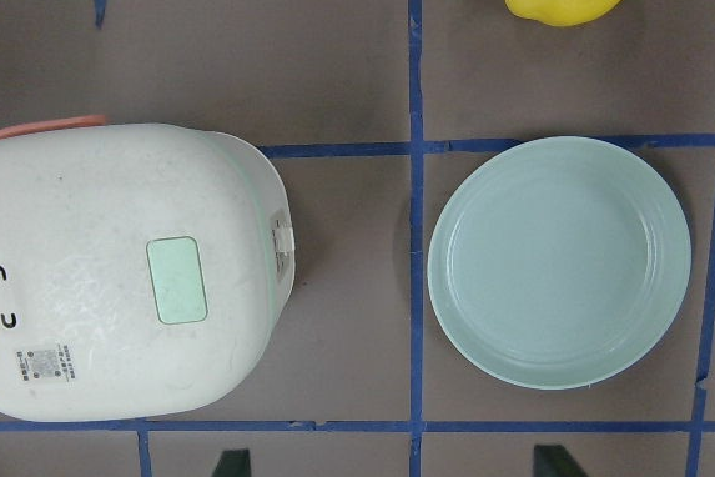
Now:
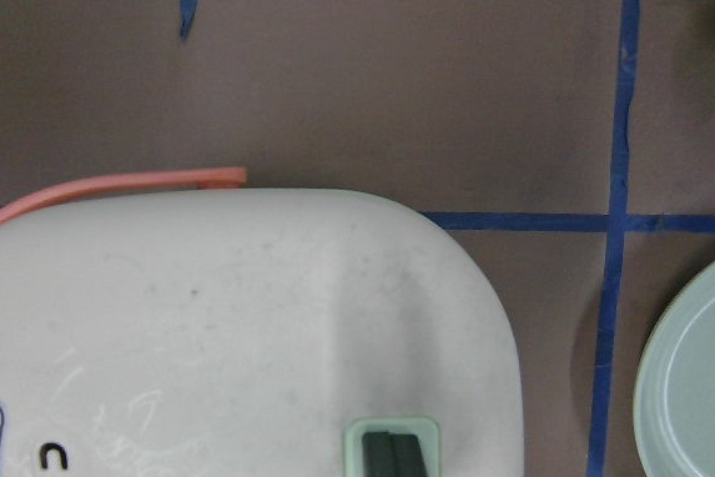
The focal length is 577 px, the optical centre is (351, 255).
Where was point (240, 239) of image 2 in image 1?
[83, 148]
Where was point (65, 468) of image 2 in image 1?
[5, 279]
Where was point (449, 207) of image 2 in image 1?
[297, 141]
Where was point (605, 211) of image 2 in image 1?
[408, 139]
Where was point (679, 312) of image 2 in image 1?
[455, 208]
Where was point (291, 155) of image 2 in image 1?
[182, 110]
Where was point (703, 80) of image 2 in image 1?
[470, 38]
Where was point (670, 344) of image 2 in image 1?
[453, 231]
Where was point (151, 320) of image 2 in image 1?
[41, 194]
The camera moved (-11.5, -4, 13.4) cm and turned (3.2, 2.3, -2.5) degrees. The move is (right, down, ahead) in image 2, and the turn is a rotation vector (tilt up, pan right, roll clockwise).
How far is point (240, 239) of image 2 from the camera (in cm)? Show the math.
Same point in image 1: (83, 148)
Lens distortion: small
Without the rotation = (83, 148) rotated by (-3.2, -2.3, 2.5) degrees = (61, 167)
Disparity in x = 61 - 240 = -179 px
Pixels from centre = 61 - 351 = -290 px
Depth = (focal length × move right - pixels from centre × move ahead) / disparity = (577 × (-11.5) - (-290) × 13.4) / (-179) = (-6635.5 - (-3886)) / (-179) = -2749.5 / (-179) = 15.4 cm
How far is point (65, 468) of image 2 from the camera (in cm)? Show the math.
Same point in image 1: (5, 279)
Lens distortion: small
Without the rotation = (5, 279) rotated by (-3.2, -2.3, 2.5) degrees = (-30, 296)
Disparity in y = 296 - 468 = -172 px
Pixels from centre = 296 - 255 = 41 px
Depth = (focal length × move down - pixels from centre × move ahead) / disparity = (577 × (-4) - 41 × 13.4) / (-172) = (-2308 - 549.4) / (-172) = -2857.4 / (-172) = 16.6 cm
